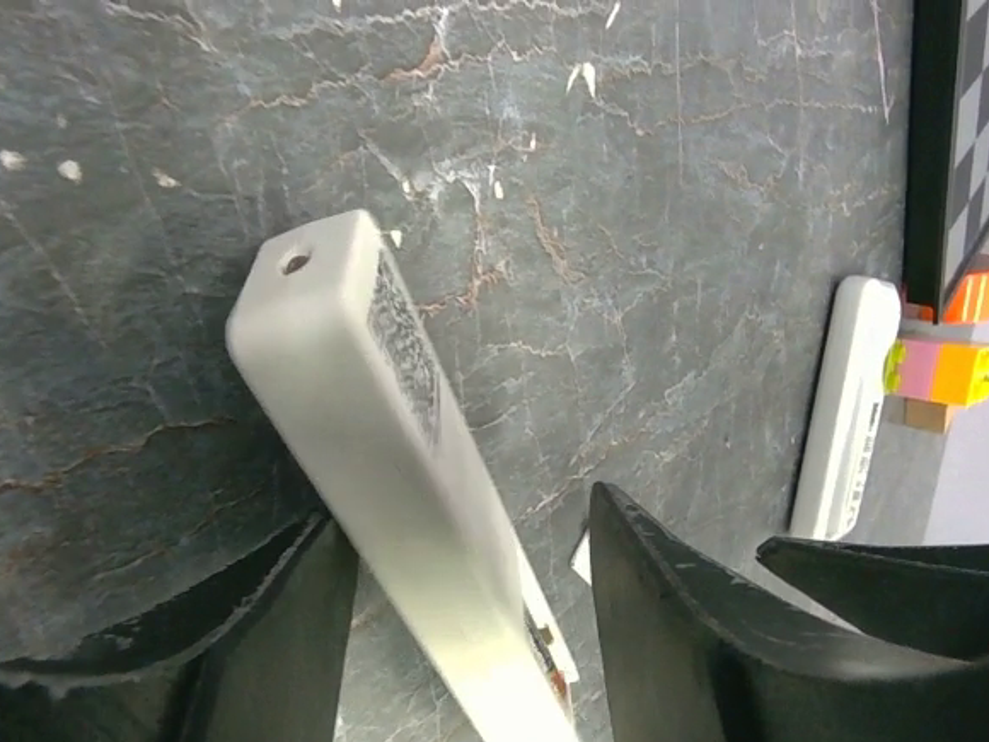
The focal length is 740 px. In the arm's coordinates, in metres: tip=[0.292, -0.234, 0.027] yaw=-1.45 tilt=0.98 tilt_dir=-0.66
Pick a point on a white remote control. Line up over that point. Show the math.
White remote control: at (331, 348)
Spot straight below the gripper: (471, 503)
Error right in the image: about -0.042 m
Error up in the image: about 0.038 m
Image right, in the arm's axes = (cos(yaw), sin(yaw)) = (cos(-1.45), sin(-1.45)) = (0.121, -0.993)
Image up, in the arm's axes = (-sin(yaw), cos(yaw)) = (0.993, 0.121)
Move = error right * image right + error up * image up = -0.042 * (0.121, -0.993) + 0.038 * (0.993, 0.121) = (0.033, 0.046) m
Target = tip + move = (0.292, -0.234) + (0.033, 0.046) = (0.325, -0.188) m
Distance to move = sqrt(0.033^2 + 0.046^2) = 0.057 m
Lined up to begin with (within 0.02 m)? 0.057 >= 0.02, so no
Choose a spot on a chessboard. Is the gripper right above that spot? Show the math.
Chessboard: at (988, 43)
Spot straight below the gripper: (471, 503)
Error right in the image: about 0.372 m
Error up in the image: about 0.142 m
Image right, in the arm's axes = (cos(yaw), sin(yaw)) = (cos(-1.45), sin(-1.45)) = (0.121, -0.993)
Image up, in the arm's axes = (-sin(yaw), cos(yaw)) = (0.993, 0.121)
Move = error right * image right + error up * image up = 0.372 * (0.121, -0.993) + 0.142 * (0.993, 0.121) = (0.186, -0.352) m
Target = tip + move = (0.292, -0.234) + (0.186, -0.352) = (0.478, -0.586) m
Distance to move = sqrt(0.186^2 + (-0.352)^2) = 0.398 m
Lined up (within 0.02 m)? 0.398 >= 0.02, so no
